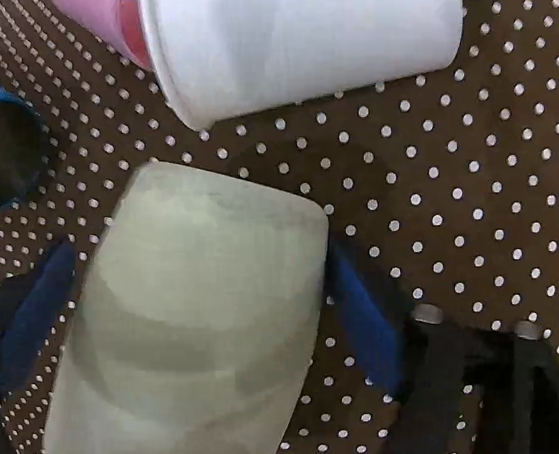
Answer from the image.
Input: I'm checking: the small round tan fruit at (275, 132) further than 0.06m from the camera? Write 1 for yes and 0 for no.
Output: No small round tan fruit in view, so I can't say.
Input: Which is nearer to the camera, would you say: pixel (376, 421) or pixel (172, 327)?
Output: pixel (172, 327)
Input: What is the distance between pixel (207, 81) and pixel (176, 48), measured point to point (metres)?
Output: 0.013m
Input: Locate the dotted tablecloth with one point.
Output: (506, 189)
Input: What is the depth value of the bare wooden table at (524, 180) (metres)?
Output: There isn't a bare wooden table in this view.
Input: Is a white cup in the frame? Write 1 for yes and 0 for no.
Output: 1
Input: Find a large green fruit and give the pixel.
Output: I can't find the large green fruit in this picture.
